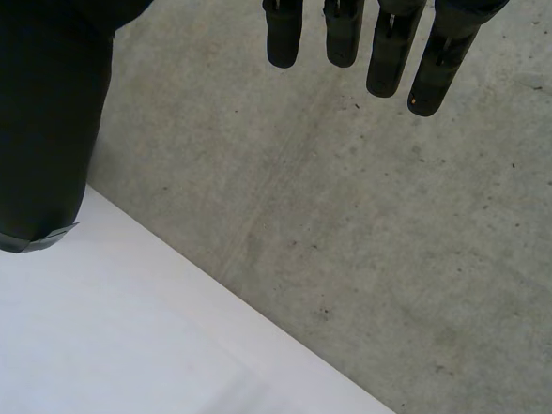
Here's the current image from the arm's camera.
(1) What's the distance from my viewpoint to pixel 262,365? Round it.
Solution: Roughly 0.56 metres.
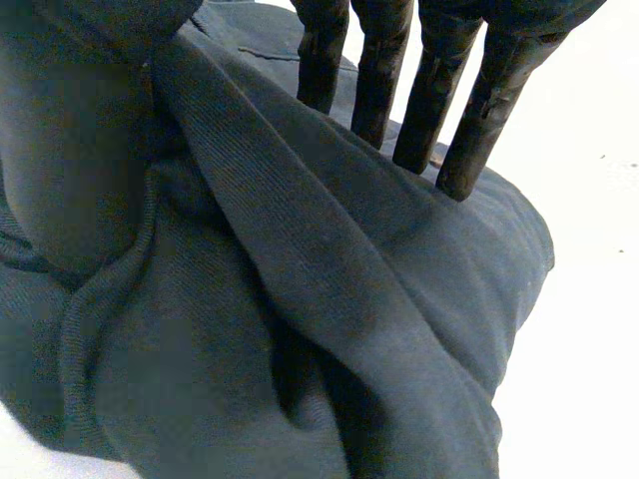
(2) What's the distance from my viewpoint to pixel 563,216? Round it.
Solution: Roughly 0.58 metres.
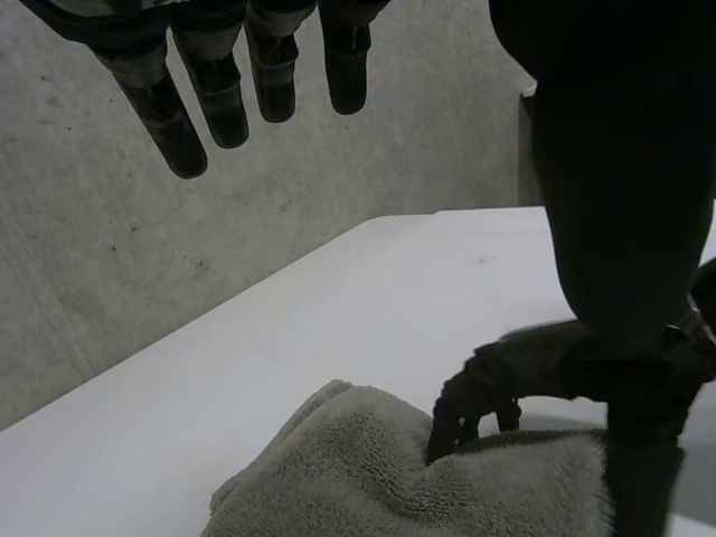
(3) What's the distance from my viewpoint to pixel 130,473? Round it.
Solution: Roughly 0.39 metres.
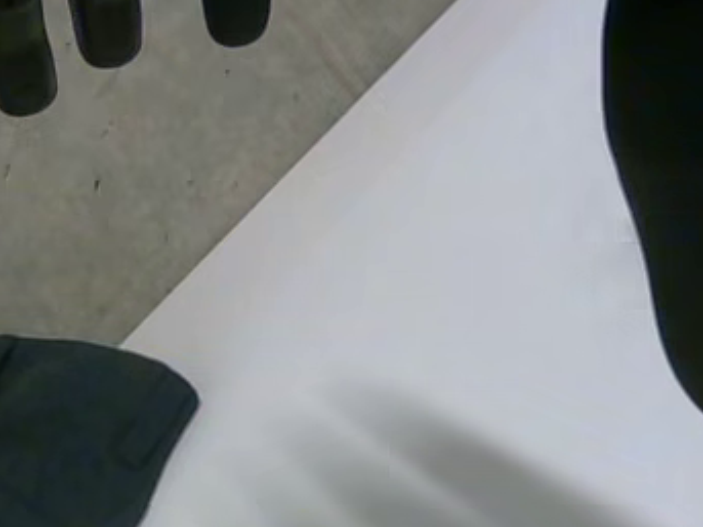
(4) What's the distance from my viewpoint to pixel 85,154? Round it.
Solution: Roughly 0.59 metres.
